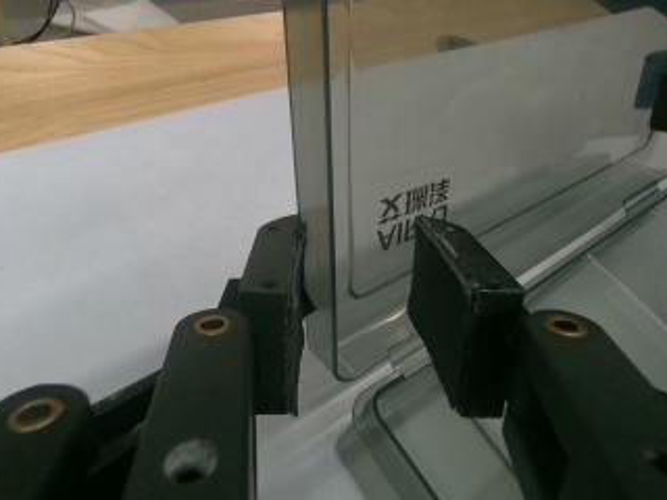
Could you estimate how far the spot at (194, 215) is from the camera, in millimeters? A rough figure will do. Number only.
173
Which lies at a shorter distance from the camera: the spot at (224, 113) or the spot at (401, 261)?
spot at (401, 261)
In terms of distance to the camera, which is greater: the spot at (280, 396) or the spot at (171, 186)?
spot at (171, 186)
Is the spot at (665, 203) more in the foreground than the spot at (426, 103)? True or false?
False
